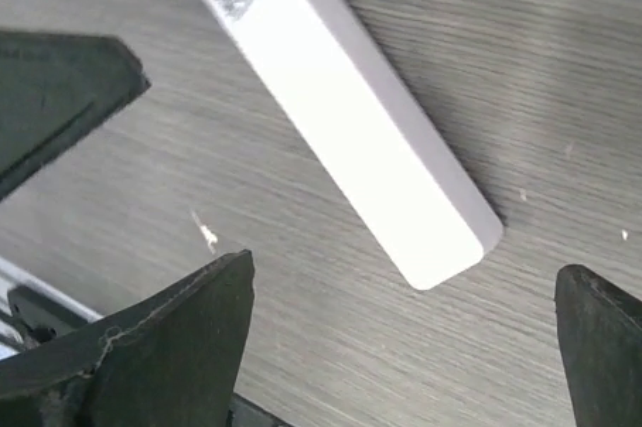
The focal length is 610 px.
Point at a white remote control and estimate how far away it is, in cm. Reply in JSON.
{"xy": [275, 2], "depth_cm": 20.1}
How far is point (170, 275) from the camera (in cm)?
32.9
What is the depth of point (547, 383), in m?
0.233
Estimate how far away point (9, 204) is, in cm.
39.0
